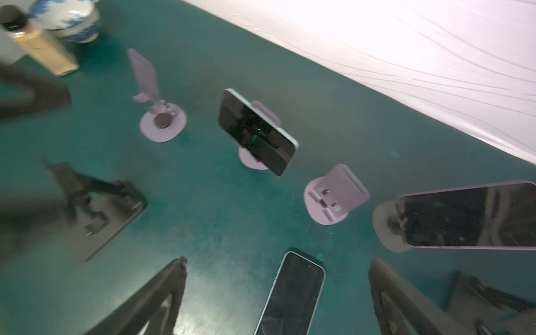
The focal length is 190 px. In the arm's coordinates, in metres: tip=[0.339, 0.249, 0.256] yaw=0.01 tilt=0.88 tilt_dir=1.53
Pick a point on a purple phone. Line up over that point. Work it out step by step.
Purple phone: pixel (481, 217)
Going straight down, the gripper lands at: (266, 254)
Error right in the image ≈ 0.269 m
Error up in the image ≈ 0.040 m
Image right, in the arm's axes = (cos(yaw), sin(yaw)) = (cos(0.01), sin(0.01)) = (1.000, 0.010)
Image up, in the arm's axes = (-sin(yaw), cos(yaw)) = (-0.010, 1.000)
Move = error right × image right + error up × image up = 0.269 × (1.000, 0.010) + 0.040 × (-0.010, 1.000) = (0.269, 0.043) m
Goal = tip + move = (0.339, 0.249) + (0.269, 0.043) = (0.608, 0.292) m
Distance to move = √(0.269² + 0.043²) = 0.272 m
Already lined up (within 0.02 m)? 0.272 ≥ 0.02, so no
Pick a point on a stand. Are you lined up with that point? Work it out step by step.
Stand: pixel (334, 193)
Going straight down, the gripper lands at: (266, 254)
Error right in the image ≈ 0.099 m
Error up in the image ≈ 0.079 m
Image right, in the arm's axes = (cos(yaw), sin(yaw)) = (cos(0.01), sin(0.01)) = (1.000, 0.010)
Image up, in the arm's axes = (-sin(yaw), cos(yaw)) = (-0.010, 1.000)
Move = error right × image right + error up × image up = 0.099 × (1.000, 0.010) + 0.079 × (-0.010, 1.000) = (0.098, 0.080) m
Goal = tip + move = (0.339, 0.249) + (0.098, 0.080) = (0.437, 0.329) m
Distance to move = √(0.098² + 0.080²) = 0.127 m
Lined up (within 0.02 m)? 0.127 ≥ 0.02, so no
